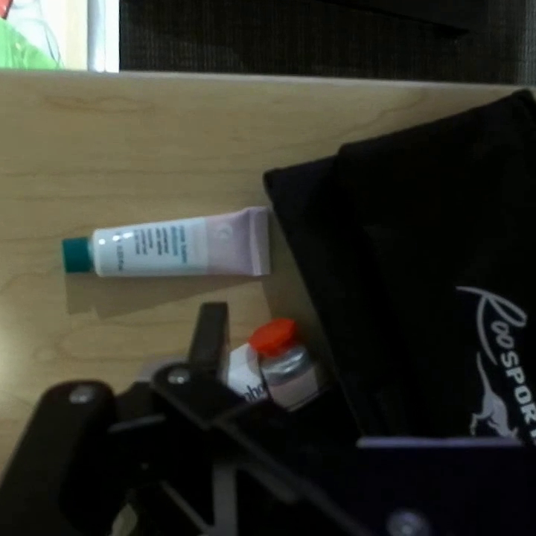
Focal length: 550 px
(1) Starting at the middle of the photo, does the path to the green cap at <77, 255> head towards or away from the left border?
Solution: towards
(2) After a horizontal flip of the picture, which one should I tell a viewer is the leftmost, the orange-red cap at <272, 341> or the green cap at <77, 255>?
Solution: the orange-red cap
